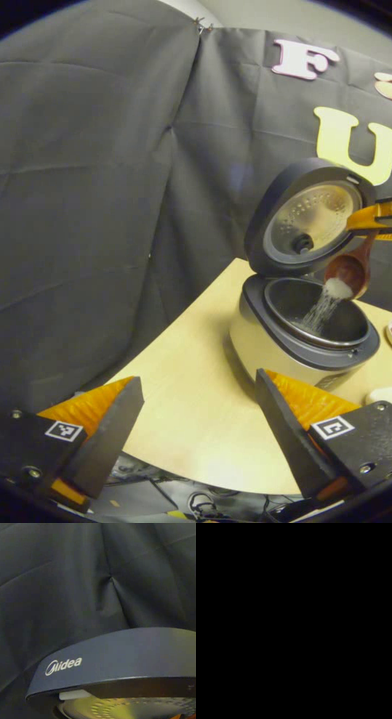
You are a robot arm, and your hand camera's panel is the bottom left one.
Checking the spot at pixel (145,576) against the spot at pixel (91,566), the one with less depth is the spot at pixel (145,576).
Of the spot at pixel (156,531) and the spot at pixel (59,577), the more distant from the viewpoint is the spot at pixel (59,577).
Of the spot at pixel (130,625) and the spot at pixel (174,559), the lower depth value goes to the spot at pixel (174,559).
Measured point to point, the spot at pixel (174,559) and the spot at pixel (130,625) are 39 centimetres apart.
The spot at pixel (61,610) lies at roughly 103 centimetres from the camera.
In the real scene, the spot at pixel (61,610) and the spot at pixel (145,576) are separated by 57 centimetres, point to point.
